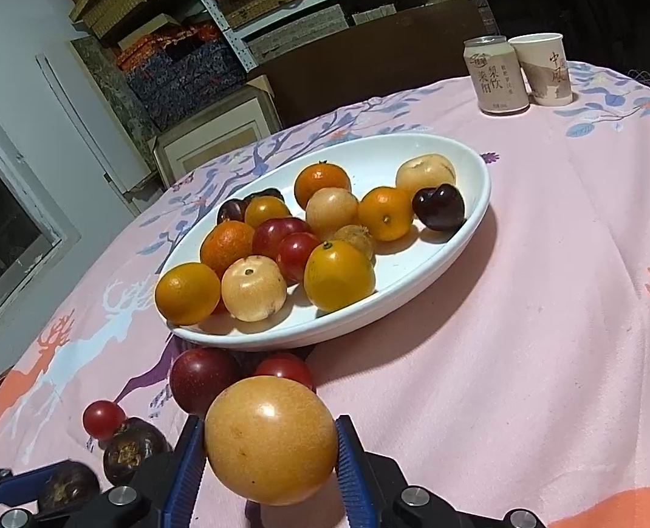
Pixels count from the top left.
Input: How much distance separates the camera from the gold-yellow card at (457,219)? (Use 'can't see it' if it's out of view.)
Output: can't see it
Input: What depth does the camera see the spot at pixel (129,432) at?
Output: It's about 6.3in away.
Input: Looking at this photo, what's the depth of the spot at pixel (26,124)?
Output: 42.3in.
